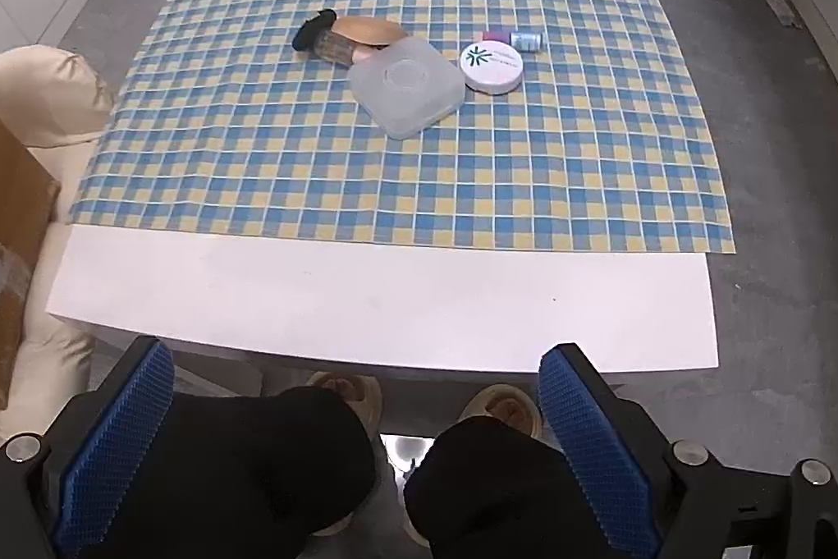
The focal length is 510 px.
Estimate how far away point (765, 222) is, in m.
0.741
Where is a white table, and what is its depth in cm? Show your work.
Position in the image: (384, 305)
Endpoints: (380, 367), (386, 244)
Size in the image = √((386 - 380)² + (367 - 244)²) = 123 px
Physical size ≈ 8.8 cm
Distance from the camera = focal length · physical size / size in the image = 510 · 8.8 / 123 = 36.5 cm
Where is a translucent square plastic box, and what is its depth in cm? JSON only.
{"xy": [406, 88], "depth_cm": 40.5}
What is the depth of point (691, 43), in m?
0.984
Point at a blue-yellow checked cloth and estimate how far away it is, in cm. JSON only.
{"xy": [433, 182], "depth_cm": 38.5}
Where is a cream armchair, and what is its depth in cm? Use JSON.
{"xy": [31, 84], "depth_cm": 48.2}
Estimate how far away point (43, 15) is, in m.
1.311
